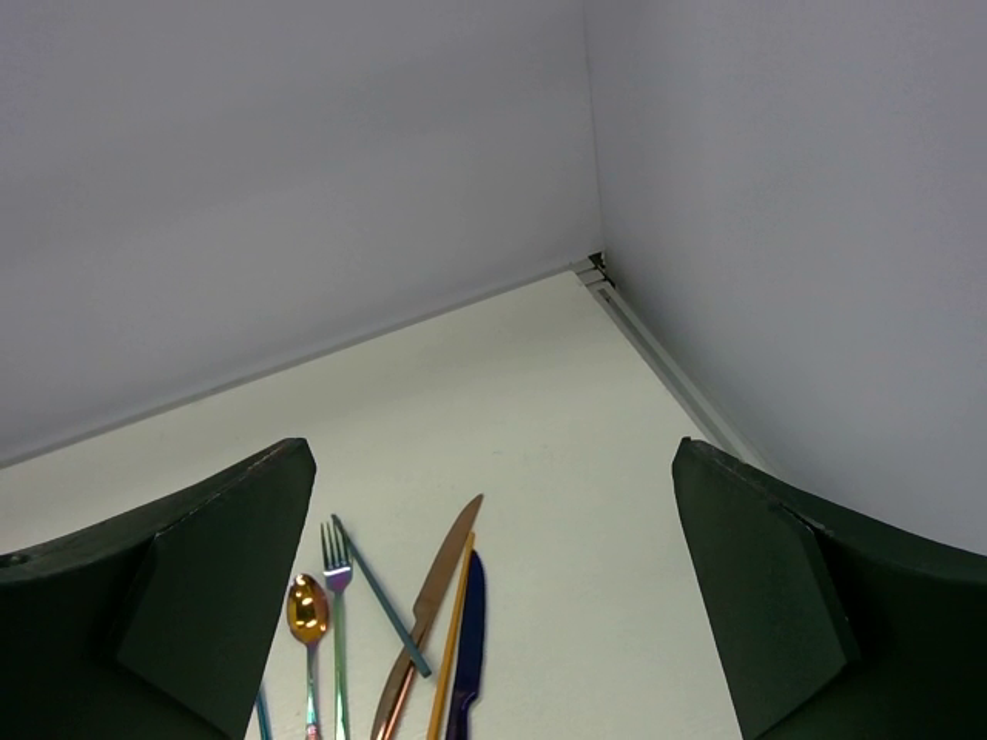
Would moving the gripper to the right take it away from the gold spoon @ [306, 609]? True or false?
=> True.
Where the gold spoon @ [306, 609] is the reference, is the dark blue knife @ [474, 608] right or left of it in the photo?
=> Right.
Is the gripper located right or left of the copper knife @ [443, 566] in the camera view?
=> Right.
